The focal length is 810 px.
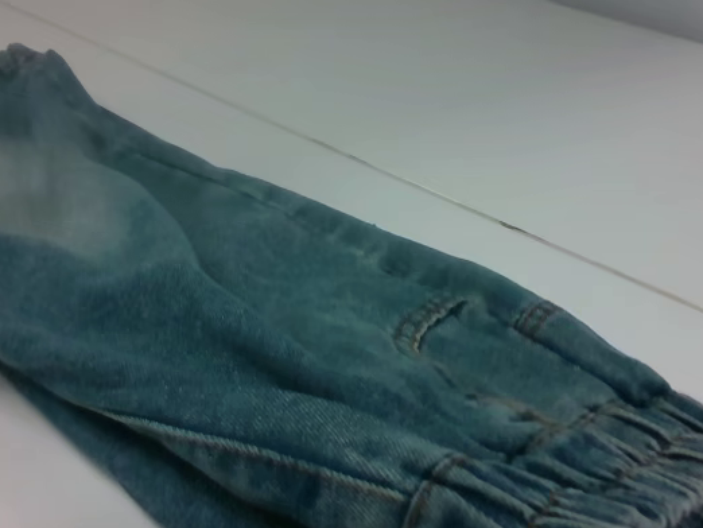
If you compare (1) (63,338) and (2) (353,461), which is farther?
(1) (63,338)

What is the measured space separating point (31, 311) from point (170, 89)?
0.318 m

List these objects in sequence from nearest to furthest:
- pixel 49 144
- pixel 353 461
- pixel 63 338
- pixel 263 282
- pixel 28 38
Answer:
pixel 353 461, pixel 63 338, pixel 263 282, pixel 49 144, pixel 28 38

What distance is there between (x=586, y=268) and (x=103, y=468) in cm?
26.2

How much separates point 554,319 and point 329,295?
89 mm

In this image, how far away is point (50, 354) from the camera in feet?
0.875

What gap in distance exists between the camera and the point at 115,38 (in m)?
0.669

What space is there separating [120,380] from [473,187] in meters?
0.289

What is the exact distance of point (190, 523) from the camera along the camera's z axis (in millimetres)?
236

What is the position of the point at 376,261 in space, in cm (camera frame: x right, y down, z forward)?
(1.1, -0.1, 35.9)

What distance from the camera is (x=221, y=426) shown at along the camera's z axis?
0.228m

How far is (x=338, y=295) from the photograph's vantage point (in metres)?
0.332

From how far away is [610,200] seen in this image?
0.500 metres

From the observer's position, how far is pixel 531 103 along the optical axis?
65.5 centimetres

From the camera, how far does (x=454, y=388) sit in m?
0.267

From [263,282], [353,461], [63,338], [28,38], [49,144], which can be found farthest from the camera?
[28,38]

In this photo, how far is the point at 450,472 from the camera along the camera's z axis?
7.86 inches

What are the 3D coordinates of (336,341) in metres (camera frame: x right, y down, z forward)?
(-0.005, 0.027, 0.287)

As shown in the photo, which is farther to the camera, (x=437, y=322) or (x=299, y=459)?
(x=437, y=322)

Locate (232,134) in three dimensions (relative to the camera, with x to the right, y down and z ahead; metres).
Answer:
(-0.075, -0.082, 0.517)

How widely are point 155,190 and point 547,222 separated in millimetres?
214

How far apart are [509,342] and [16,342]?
175 millimetres
